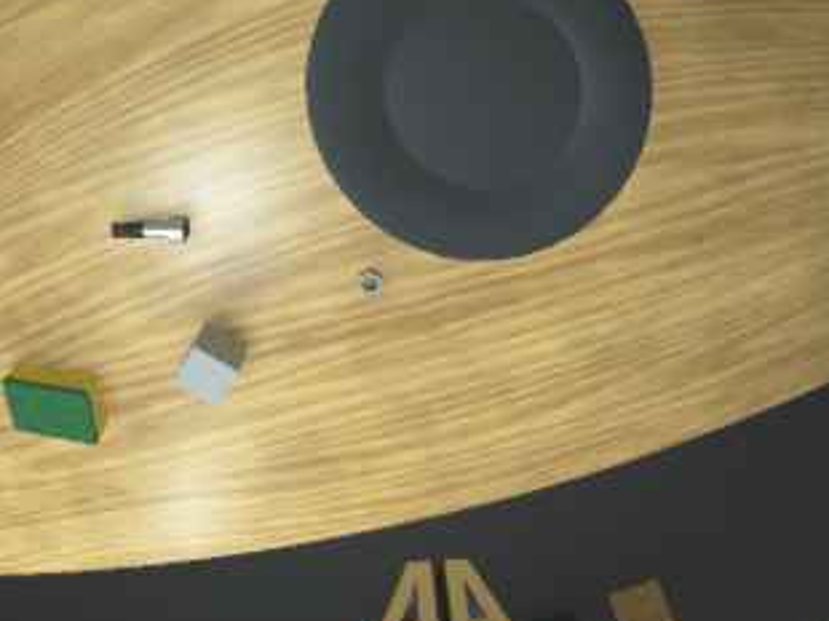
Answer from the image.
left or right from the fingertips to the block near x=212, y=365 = left
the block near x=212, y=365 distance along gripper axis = 9.6 in
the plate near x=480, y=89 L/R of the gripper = right
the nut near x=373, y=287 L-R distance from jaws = 0.3 in left
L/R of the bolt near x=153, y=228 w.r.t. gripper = left
